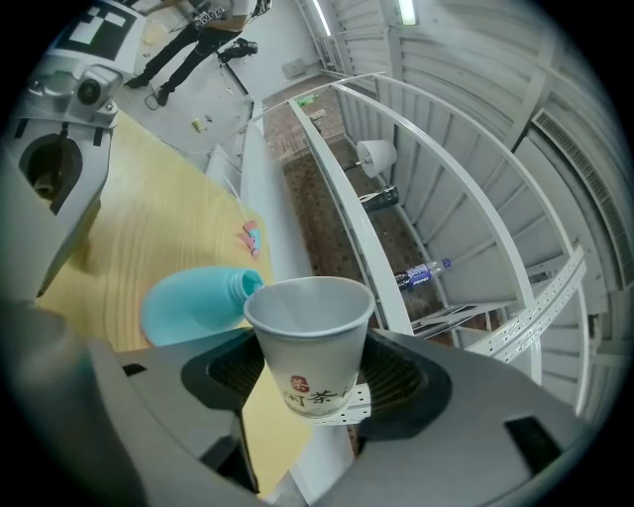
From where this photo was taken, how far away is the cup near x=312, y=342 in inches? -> 1.8 in
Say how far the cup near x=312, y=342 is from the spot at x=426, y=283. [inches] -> 43.0 in
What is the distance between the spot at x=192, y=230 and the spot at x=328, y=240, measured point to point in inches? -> 40.1 in
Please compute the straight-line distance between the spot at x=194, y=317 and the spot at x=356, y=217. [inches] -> 16.8 in
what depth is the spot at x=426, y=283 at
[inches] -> 32.9 in
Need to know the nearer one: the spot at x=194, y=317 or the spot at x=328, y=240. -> the spot at x=194, y=317
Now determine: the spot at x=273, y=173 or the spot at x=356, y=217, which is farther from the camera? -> the spot at x=273, y=173
